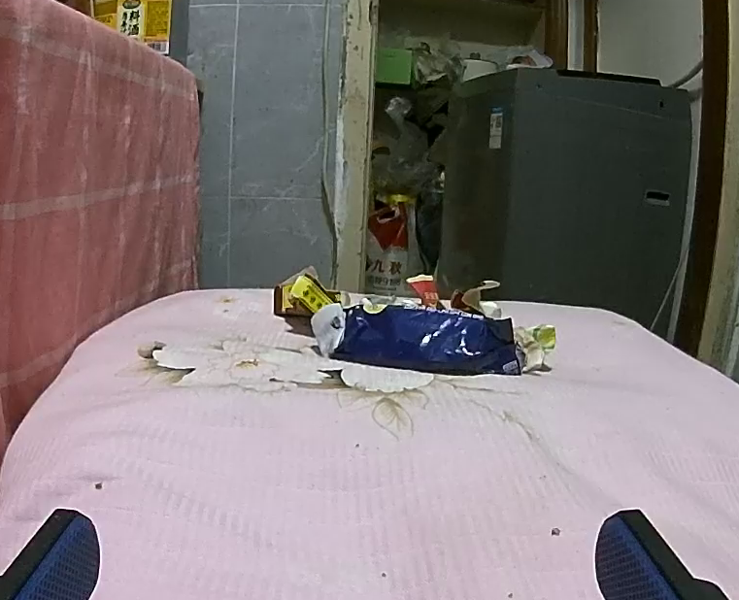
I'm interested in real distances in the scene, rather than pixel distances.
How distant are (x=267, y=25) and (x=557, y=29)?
1.562 metres

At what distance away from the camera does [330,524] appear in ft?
0.671

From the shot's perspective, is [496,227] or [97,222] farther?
[496,227]

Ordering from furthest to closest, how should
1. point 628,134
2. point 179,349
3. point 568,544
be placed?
1. point 628,134
2. point 179,349
3. point 568,544

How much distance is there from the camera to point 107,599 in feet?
0.503

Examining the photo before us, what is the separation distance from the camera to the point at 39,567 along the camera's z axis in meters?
0.081

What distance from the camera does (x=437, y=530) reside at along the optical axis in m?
0.203

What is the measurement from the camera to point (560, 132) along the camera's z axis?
1.241m

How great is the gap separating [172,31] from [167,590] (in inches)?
30.17

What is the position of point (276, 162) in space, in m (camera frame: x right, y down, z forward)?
(-0.136, -0.205, 0.861)

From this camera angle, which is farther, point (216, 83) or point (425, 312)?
point (216, 83)

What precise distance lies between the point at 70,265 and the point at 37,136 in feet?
0.355

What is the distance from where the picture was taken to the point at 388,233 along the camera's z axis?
1.796 metres

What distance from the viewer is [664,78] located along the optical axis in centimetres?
143.3

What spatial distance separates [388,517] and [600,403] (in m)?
0.160

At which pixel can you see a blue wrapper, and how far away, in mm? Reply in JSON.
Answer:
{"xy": [426, 348], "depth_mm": 347}

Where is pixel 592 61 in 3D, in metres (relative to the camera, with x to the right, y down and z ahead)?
(0.794, -0.854, 1.895)

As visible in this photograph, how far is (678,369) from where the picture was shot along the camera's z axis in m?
0.385

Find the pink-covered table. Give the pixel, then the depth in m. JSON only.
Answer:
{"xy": [436, 566], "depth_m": 0.185}
